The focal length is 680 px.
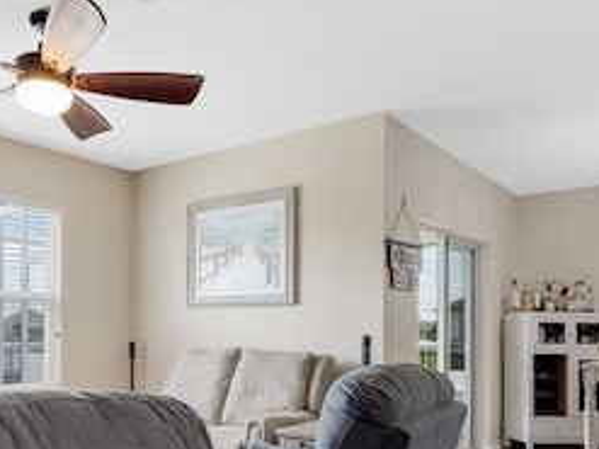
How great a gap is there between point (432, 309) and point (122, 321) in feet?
8.74

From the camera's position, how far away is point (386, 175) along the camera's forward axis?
4708 mm

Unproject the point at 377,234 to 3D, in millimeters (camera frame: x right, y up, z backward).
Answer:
(477, -91, -4651)

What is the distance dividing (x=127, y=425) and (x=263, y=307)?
13.3 ft

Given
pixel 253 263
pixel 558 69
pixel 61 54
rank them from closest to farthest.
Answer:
pixel 61 54 → pixel 558 69 → pixel 253 263

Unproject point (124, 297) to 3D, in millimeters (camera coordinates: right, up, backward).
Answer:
(-1532, -634, -5724)

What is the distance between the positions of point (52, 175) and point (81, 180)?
0.31 metres

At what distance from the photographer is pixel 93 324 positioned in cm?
536

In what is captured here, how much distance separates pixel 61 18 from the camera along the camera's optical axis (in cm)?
242

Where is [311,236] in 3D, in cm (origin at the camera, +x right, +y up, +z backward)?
(6, -11, -494)

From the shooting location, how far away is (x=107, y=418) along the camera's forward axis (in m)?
1.03

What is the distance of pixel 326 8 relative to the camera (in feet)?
10.8

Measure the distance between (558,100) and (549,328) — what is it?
2.68 meters

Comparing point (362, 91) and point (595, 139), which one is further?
point (595, 139)

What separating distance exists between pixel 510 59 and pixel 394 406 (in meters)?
2.65

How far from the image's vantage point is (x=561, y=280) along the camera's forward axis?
7.21 meters

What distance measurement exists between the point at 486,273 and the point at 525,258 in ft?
3.35

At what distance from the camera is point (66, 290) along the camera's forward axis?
17.0ft

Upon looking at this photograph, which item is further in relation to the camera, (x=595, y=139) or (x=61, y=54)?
(x=595, y=139)

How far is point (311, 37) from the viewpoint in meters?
3.59

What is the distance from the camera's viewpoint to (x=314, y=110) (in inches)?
184

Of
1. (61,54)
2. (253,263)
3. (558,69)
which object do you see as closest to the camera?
(61,54)
